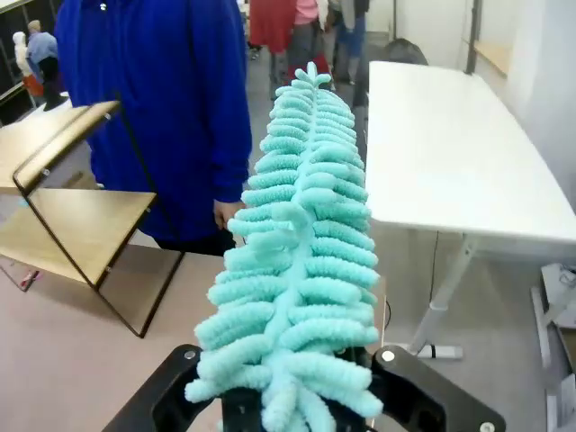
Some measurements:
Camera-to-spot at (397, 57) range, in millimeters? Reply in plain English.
Looking through the camera, the spot at (397, 57) is about 1933mm away.
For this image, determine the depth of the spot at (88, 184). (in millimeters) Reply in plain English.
Looking through the camera, the spot at (88, 184) is about 2322mm away.
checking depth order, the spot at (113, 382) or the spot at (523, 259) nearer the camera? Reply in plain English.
Between the spot at (113, 382) and the spot at (523, 259), the one that comes first in depth is the spot at (113, 382).
